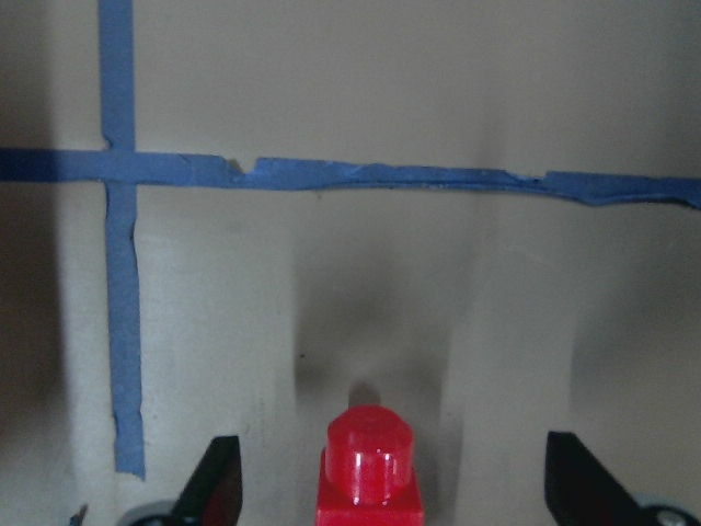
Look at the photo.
<question>What distance is the spot at (x=69, y=63) from the camera at? Report lengths in mm.</question>
<answer>149 mm</answer>
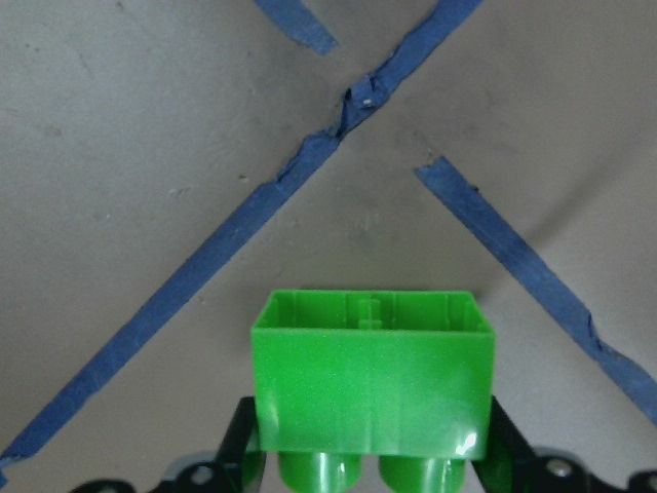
<question>What distance is the spot at (x=150, y=242) from the camera at? Report lengths in mm.</question>
<answer>165 mm</answer>
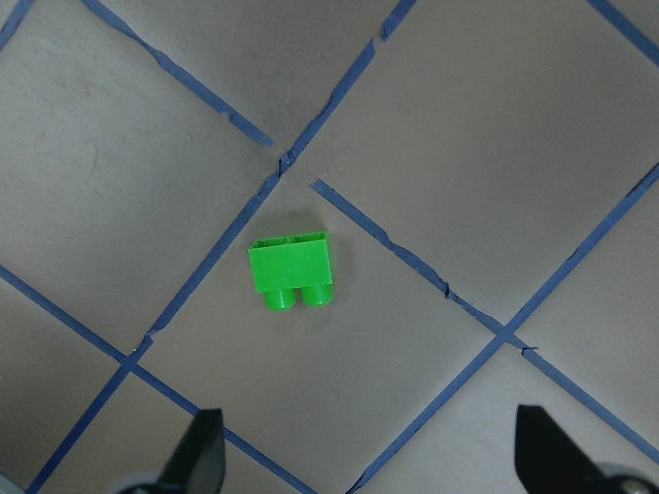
<question>What distance is the spot at (x=627, y=122) from the camera at? Report lengths in mm.</question>
<answer>370 mm</answer>
